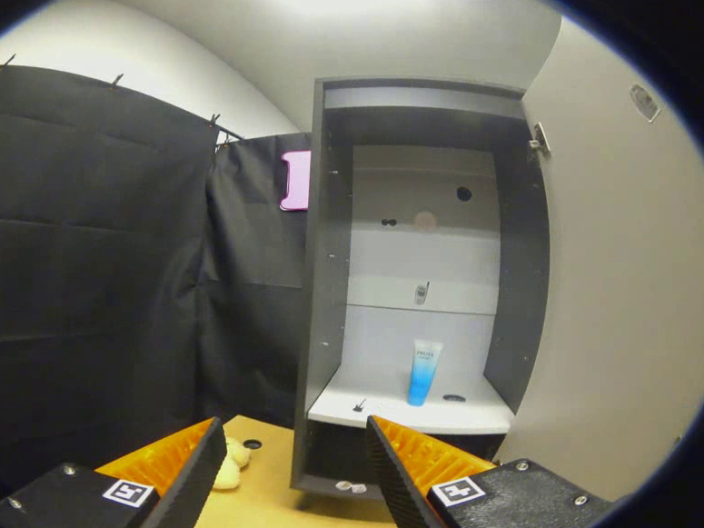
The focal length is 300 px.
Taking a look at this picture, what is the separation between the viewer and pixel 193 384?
2.970 feet

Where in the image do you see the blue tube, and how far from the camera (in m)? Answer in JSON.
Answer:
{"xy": [424, 371], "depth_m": 0.461}

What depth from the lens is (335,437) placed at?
0.552 m

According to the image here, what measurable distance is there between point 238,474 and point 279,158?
1.158 m

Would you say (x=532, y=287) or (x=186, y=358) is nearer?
(x=532, y=287)

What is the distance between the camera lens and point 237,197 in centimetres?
103.2

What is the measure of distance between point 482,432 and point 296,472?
1.028 feet

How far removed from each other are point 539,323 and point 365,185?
51.2 cm

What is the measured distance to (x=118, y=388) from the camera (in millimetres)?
621

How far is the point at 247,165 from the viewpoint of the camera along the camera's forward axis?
40.50 inches

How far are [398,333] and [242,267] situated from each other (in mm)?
600

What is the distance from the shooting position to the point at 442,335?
641 millimetres

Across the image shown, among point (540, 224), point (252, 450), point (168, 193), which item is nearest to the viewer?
point (540, 224)

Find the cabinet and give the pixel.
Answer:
(331, 320)

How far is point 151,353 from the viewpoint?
0.764 meters

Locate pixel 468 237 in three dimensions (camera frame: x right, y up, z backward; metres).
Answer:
(0.270, 0.074, -0.653)

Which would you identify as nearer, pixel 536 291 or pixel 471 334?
pixel 536 291

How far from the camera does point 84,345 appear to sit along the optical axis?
0.546 metres

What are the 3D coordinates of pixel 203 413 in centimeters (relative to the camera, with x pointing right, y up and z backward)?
(-56.4, -66.5, -91.1)
